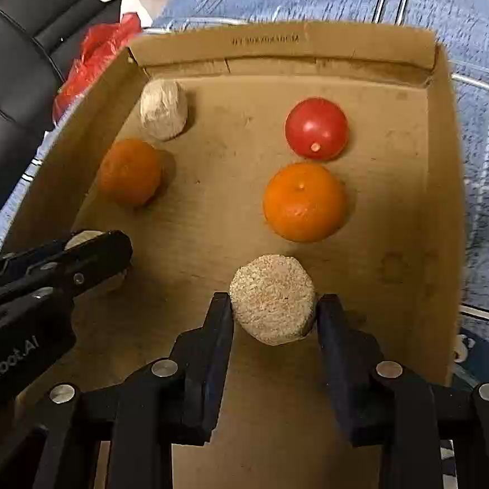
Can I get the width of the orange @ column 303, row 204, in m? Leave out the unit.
0.034
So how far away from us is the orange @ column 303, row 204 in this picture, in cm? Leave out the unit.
13.4
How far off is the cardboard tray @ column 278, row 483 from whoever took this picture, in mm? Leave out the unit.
108
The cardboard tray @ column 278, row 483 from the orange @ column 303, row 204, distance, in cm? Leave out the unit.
11.5
